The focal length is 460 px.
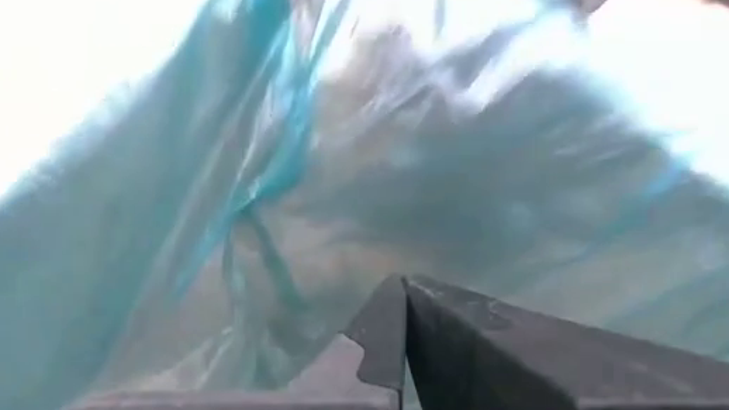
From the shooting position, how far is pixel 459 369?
6.3 centimetres

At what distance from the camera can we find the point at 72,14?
1.122 ft

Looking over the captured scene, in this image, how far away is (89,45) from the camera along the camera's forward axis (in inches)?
13.22

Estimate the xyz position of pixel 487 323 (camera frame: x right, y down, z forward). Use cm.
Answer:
(1.8, 1.8, 6.8)

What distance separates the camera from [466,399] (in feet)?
0.18

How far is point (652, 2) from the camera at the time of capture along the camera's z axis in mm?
419

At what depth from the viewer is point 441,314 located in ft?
0.26

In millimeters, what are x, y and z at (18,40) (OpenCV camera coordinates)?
(-256, -122, 330)

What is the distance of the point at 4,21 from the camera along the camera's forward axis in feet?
1.09

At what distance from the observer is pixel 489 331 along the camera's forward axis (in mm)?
63

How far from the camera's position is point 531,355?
0.05 meters
